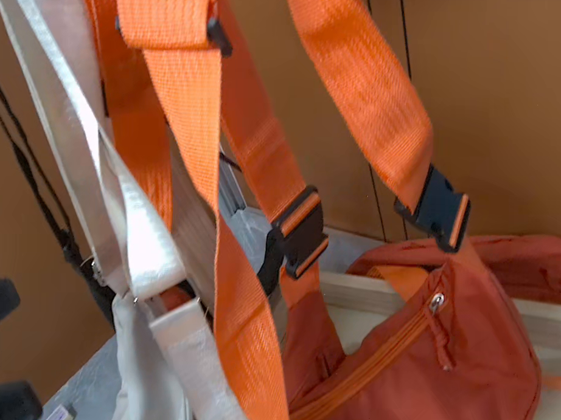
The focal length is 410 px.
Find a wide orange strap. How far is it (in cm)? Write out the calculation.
Pixel: (365, 79)
Opposite edges: (316, 68), (379, 33)
Apparent size = sqrt((379 - 316)^2 + (68 - 33)^2) = 72 px
Physical size: about 3.4 cm
Depth = focal length * physical size / apparent size = 410 * 3.4 / 72 = 19.4 cm
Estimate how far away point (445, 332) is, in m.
0.377
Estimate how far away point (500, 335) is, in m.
0.334
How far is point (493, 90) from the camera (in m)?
0.395
